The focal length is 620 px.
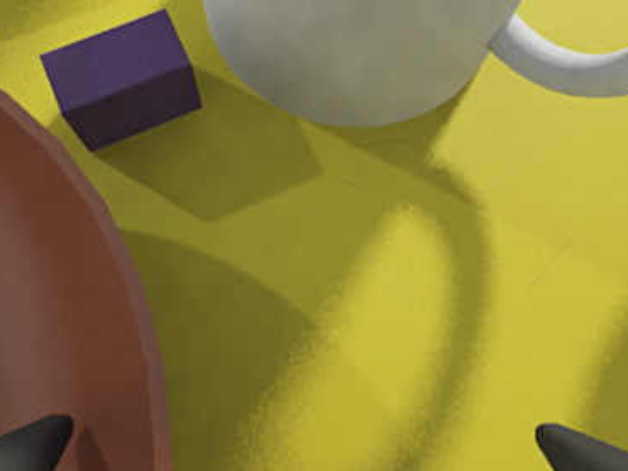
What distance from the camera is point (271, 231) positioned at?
162 mm

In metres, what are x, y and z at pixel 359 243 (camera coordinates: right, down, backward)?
(0.012, 0.002, -0.163)

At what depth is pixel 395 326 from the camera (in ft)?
0.52

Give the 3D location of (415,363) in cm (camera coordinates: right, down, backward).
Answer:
(2.5, 3.1, -15.6)

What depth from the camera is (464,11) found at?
0.406ft

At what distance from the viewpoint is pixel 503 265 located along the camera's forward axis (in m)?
0.16

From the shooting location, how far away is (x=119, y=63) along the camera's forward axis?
0.475 ft

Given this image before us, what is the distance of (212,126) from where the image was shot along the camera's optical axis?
0.553 feet

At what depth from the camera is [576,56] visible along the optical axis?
0.14 meters

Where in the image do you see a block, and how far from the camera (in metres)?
(122, 80), 0.144 metres

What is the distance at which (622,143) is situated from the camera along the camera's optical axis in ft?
0.57
